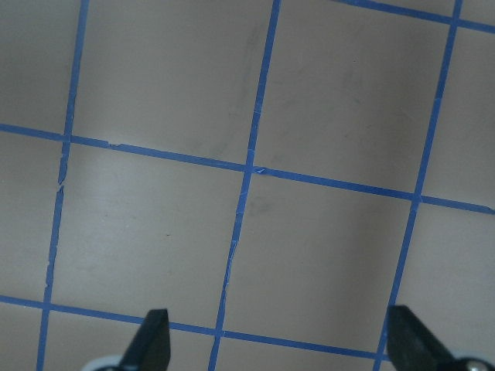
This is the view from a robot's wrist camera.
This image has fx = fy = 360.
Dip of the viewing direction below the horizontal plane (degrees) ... 85°
